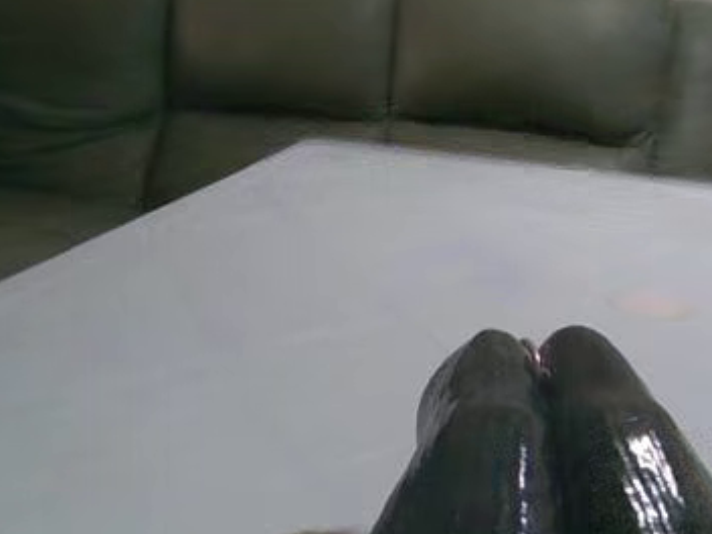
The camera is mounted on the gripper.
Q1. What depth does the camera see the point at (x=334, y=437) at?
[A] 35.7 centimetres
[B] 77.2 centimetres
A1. A

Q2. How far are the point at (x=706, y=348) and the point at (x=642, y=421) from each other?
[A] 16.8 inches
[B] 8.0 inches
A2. A

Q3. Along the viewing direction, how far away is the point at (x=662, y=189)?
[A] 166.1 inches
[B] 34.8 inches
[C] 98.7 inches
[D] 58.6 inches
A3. B

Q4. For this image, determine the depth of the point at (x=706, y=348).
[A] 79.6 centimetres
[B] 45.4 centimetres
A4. B

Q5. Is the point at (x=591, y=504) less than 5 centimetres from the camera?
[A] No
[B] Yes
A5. A

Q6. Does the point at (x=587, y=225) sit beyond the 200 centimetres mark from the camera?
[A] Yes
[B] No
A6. B

